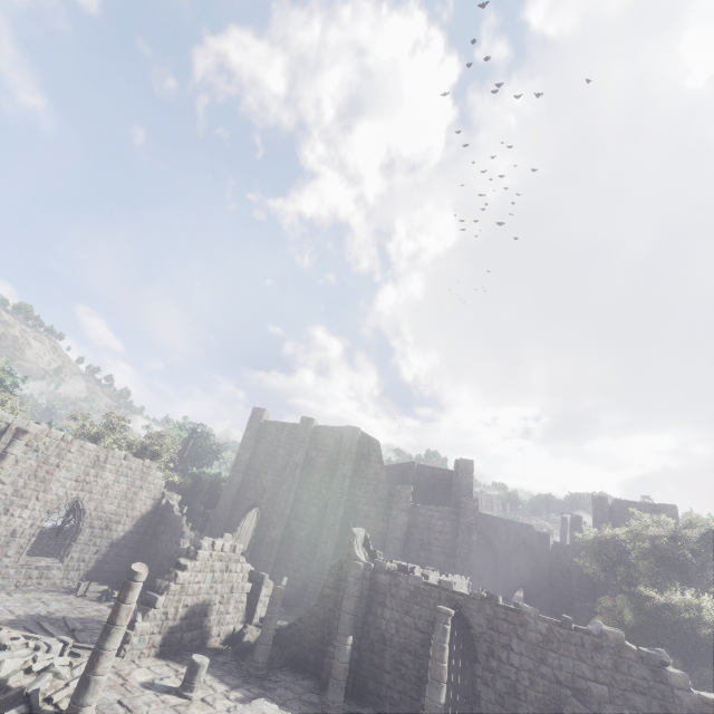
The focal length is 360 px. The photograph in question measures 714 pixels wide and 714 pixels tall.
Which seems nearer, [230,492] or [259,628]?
[259,628]

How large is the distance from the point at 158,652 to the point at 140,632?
1.47 metres

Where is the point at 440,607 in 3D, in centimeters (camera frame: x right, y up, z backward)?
(289, -870, -1240)

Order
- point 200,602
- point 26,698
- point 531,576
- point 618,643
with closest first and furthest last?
point 26,698, point 618,643, point 200,602, point 531,576

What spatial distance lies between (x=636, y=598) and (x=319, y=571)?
19.1 metres

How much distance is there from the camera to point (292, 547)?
27641mm

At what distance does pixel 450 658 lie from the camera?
1380 centimetres

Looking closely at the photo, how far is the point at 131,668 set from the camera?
1184cm

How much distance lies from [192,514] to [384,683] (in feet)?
70.6

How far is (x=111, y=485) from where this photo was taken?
822 inches

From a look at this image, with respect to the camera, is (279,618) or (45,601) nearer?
(45,601)

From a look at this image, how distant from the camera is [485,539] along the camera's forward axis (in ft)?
113

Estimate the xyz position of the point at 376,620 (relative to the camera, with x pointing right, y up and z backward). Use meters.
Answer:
(0.83, -11.25, -15.22)

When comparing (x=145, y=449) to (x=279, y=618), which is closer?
(x=279, y=618)

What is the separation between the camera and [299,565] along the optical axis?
2698 cm

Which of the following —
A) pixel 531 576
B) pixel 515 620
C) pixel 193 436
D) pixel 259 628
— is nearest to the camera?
pixel 515 620

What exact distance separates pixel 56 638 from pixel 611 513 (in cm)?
3860

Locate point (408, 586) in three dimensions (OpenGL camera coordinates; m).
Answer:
(2.23, -9.87, -15.38)

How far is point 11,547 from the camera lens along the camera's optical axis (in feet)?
55.7

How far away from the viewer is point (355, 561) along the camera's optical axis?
53.1 feet

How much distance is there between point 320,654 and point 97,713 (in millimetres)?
8895

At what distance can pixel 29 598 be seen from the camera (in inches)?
623

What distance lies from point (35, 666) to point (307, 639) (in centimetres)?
1003
